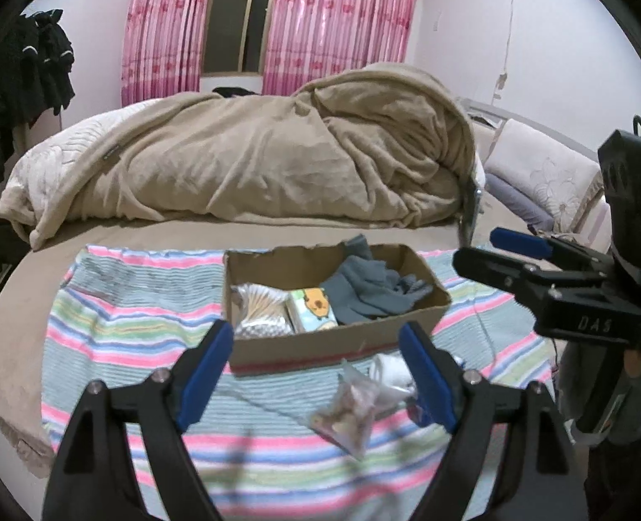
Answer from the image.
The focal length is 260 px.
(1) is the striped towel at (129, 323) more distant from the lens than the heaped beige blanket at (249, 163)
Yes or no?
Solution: No
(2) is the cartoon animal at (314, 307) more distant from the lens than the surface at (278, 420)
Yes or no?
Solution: Yes
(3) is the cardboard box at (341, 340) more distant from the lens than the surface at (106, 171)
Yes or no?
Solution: No
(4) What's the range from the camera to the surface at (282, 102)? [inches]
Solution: Somewhere near 25.2 in.
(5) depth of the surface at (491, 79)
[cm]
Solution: About 131.4 cm.
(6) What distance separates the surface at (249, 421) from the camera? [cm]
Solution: The depth is 19.7 cm.
